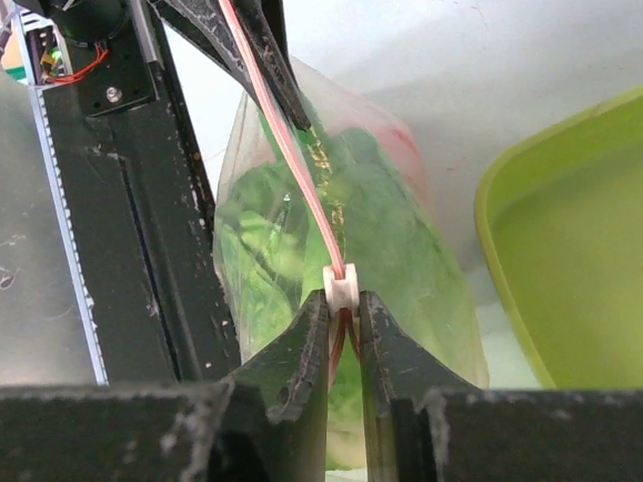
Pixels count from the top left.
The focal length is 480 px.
[request] How far does point (112, 226) lie from the point of view of this shot?
[reply] approx. 45.0 cm
[request] What's the distance to point (564, 33) from the camera position?
[reply] approx. 46.6 cm
[request] I'm trying to tell which is farther from the camera, point (103, 322) or point (344, 292).
[reply] point (103, 322)
[request] How far does point (564, 33) sit from point (112, 226)?
[reply] approx. 47.9 cm
[request] Say the depth of point (470, 169).
[reply] approx. 44.4 cm
[request] What's the depth to point (18, 78)?
[reply] approx. 48.9 cm
[request] How far into the scene is point (96, 368), counting from the camera?
[reply] approx. 42.7 cm
